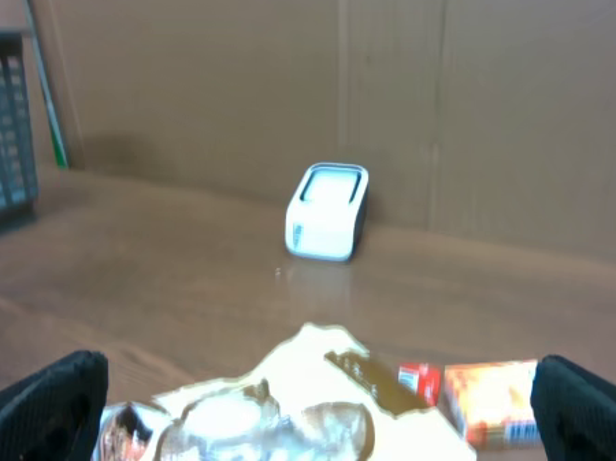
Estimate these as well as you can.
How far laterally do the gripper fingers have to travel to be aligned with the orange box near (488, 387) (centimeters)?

Right: 12.0 centimeters.

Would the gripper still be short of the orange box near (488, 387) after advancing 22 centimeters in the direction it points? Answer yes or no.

No.

